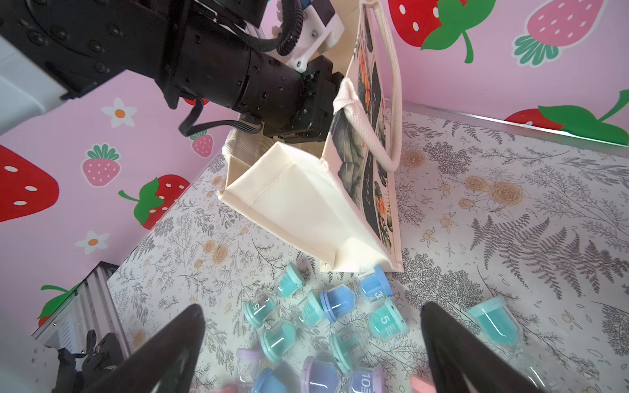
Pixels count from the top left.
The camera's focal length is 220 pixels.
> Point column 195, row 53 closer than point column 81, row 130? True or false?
True.
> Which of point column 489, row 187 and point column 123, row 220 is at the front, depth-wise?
Point column 489, row 187.
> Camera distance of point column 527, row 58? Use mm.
337mm.
